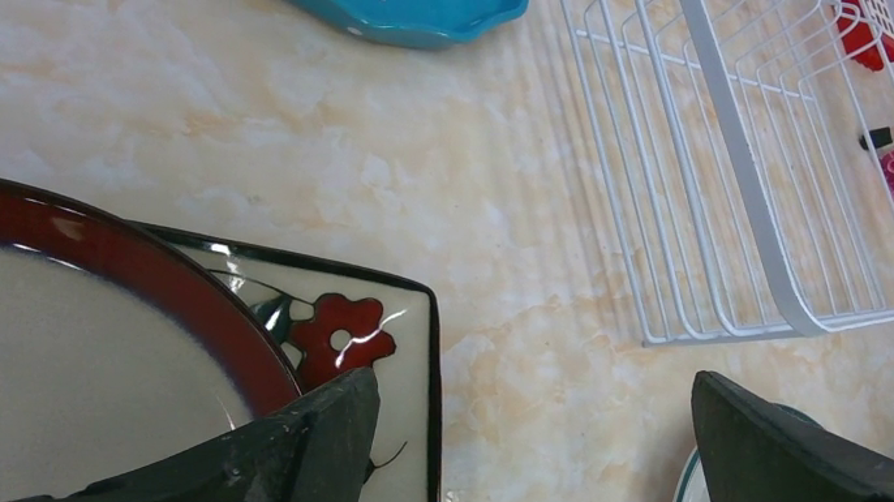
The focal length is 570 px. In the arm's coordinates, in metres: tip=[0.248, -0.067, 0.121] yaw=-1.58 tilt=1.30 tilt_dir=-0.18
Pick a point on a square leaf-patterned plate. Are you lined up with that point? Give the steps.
Square leaf-patterned plate: pixel (347, 316)
Where the gripper would land if it went straight down: (408, 436)
Gap right in the picture ≈ -0.029 m
Gap up in the picture ≈ 0.045 m
Picture right, in the arm's axes = (cos(yaw), sin(yaw)) = (cos(-1.58), sin(-1.58)) = (-0.009, -1.000)
Picture up, in the arm's axes = (-sin(yaw), cos(yaw)) = (1.000, -0.009)
Move = gap right × picture right + gap up × picture up = -0.029 × (-0.009, -1.000) + 0.045 × (1.000, -0.009) = (0.045, 0.029) m
Goal = tip + move = (0.248, -0.067) + (0.045, 0.029) = (0.293, -0.038) m
Length of the move = √(0.045² + 0.029²) = 0.054 m
Lined up (within 0.02 m)? 0.054 ≥ 0.02, so no
